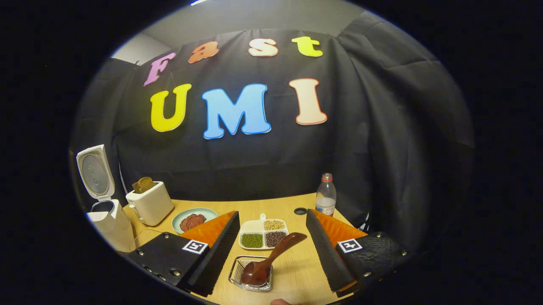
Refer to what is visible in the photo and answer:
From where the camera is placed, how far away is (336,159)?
0.694m

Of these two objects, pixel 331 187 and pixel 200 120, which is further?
pixel 200 120

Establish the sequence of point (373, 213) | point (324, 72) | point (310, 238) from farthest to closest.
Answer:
point (324, 72) > point (373, 213) > point (310, 238)

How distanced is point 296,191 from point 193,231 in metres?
0.684

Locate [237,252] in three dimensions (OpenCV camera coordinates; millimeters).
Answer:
(-97, 317, 283)

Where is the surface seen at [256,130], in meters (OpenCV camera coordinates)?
(-0.075, -0.137, 0.653)

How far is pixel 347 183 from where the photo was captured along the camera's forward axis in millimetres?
643

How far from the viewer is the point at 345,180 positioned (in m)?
0.649

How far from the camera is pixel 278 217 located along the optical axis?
0.459 m

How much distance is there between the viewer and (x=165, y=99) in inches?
22.51

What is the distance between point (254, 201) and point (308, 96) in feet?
2.160

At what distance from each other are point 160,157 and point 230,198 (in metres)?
0.533

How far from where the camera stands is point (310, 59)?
610 mm

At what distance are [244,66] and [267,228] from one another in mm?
878

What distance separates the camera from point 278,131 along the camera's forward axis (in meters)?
0.661

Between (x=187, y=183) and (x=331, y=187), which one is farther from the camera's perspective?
(x=187, y=183)

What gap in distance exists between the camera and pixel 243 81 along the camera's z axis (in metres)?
0.612

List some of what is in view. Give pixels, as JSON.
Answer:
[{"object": "wire holder", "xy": [268, 287]}, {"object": "spoon", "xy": [271, 256]}, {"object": "table", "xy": [297, 270]}, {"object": "toaster", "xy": [148, 203]}]
